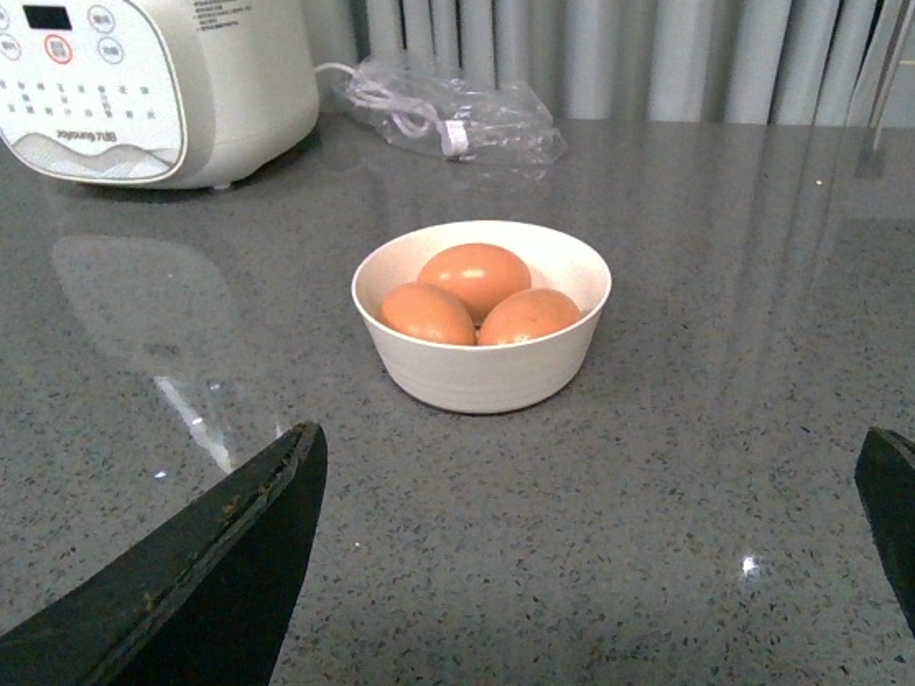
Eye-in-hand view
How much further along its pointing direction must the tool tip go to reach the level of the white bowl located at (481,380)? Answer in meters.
Roughly 0.142 meters.
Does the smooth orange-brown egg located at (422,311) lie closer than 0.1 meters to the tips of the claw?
No.
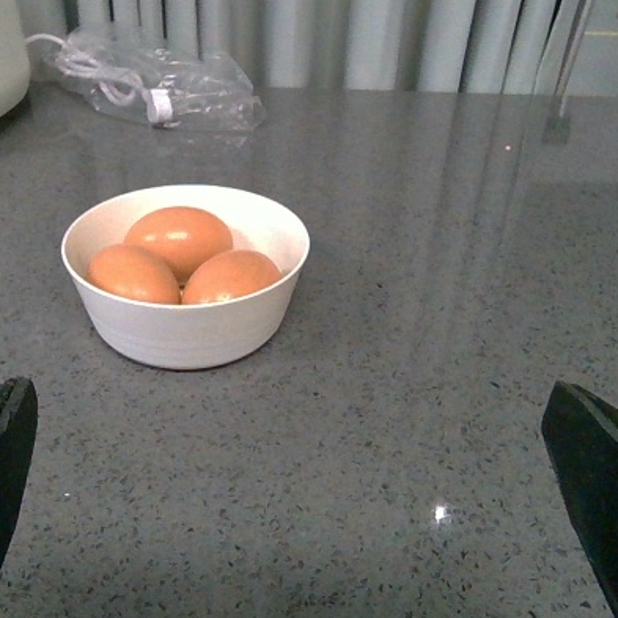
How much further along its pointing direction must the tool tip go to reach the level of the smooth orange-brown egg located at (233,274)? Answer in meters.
Roughly 0.165 meters.
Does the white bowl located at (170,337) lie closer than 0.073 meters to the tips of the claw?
No.
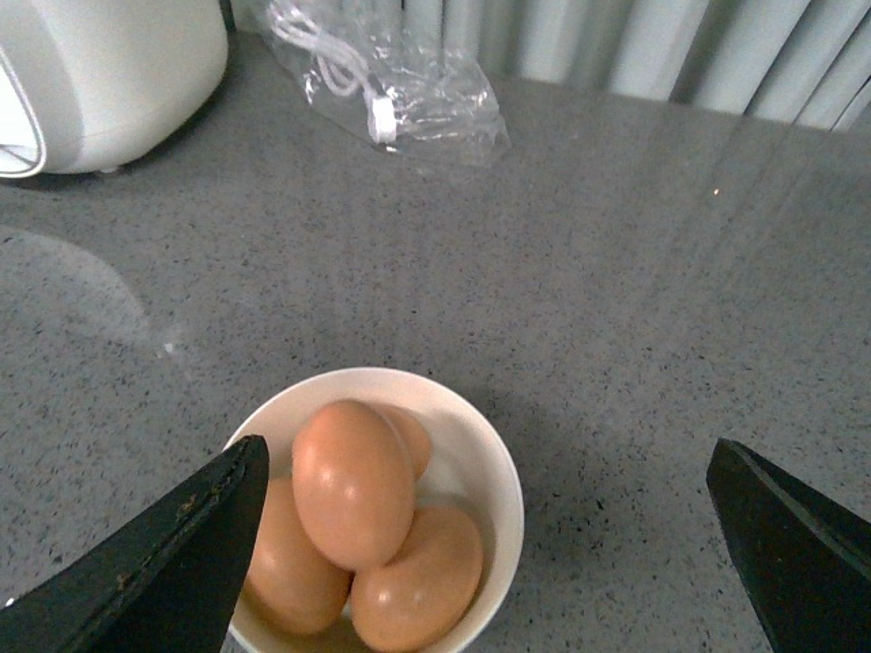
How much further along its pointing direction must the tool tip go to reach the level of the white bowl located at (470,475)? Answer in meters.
Roughly 0.098 meters.
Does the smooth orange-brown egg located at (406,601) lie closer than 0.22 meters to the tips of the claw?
Yes.
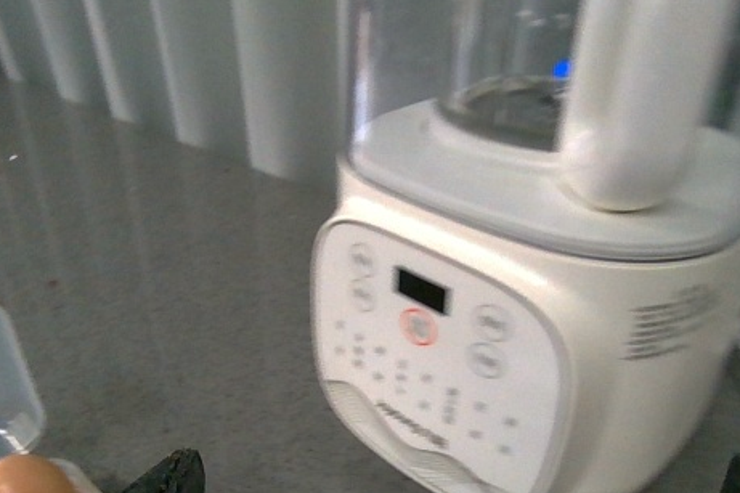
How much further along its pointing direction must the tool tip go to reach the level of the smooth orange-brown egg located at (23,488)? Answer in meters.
Roughly 0.164 meters.
